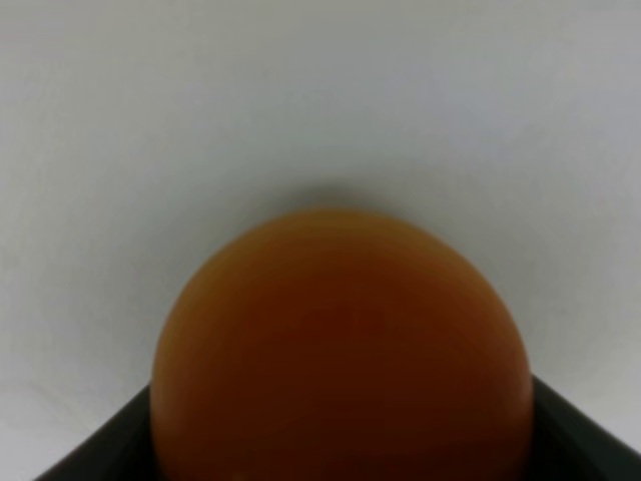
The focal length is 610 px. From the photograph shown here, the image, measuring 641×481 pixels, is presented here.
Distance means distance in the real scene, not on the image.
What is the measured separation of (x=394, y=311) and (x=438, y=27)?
0.168 feet

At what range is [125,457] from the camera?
8.4 cm

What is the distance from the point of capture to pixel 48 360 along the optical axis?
0.392 ft

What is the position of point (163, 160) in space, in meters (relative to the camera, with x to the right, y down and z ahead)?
(-0.029, -0.015, 0.109)

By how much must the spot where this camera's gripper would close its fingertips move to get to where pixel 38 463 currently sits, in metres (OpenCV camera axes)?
(-0.063, 0.015, 0.003)

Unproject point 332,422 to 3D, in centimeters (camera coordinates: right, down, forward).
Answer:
(0.1, 2.4, 8.1)

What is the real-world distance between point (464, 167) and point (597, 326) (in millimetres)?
44

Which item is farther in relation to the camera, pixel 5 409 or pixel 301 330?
pixel 5 409

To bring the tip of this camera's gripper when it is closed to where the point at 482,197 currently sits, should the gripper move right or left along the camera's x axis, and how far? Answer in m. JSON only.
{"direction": "right", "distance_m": 0.026}

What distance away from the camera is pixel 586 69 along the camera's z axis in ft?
0.35

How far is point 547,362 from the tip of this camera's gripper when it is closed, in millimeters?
42

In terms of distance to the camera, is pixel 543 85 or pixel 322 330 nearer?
pixel 322 330

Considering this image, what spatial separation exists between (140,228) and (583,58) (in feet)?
0.28

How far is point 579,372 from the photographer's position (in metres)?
0.13

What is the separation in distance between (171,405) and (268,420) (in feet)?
0.05

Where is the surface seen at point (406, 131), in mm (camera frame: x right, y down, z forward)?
(14, -20, 109)

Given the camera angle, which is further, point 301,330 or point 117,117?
point 117,117

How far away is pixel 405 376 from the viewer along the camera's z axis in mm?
81

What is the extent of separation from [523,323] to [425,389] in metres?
0.05

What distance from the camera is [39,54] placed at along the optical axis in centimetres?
10.2

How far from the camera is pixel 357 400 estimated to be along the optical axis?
8.1cm

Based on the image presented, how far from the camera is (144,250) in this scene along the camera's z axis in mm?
114

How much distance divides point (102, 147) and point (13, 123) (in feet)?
0.05

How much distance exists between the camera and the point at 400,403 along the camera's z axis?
0.265ft
